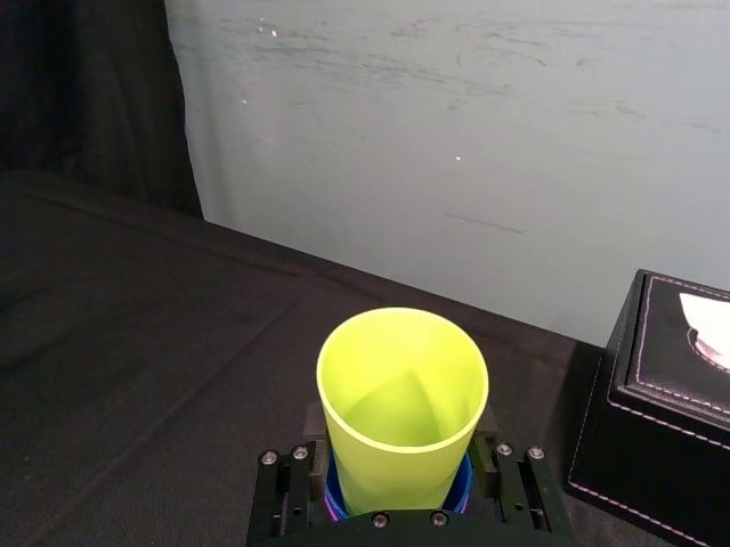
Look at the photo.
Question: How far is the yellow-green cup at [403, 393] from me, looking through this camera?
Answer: About 18.2 centimetres.

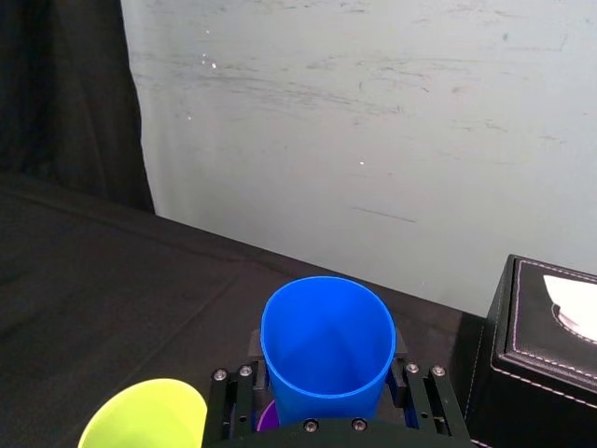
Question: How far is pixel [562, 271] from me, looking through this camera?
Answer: About 28.6 centimetres.

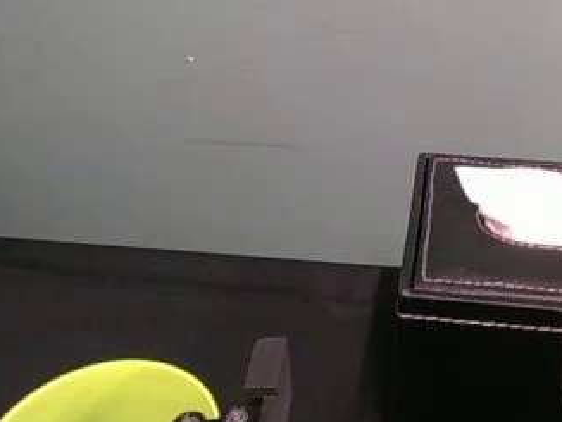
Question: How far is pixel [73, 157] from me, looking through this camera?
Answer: About 76.1 centimetres.

